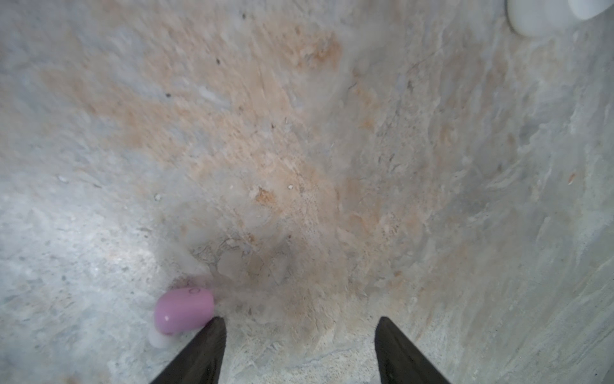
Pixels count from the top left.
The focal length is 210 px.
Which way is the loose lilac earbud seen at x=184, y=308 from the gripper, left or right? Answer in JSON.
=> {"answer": "left"}
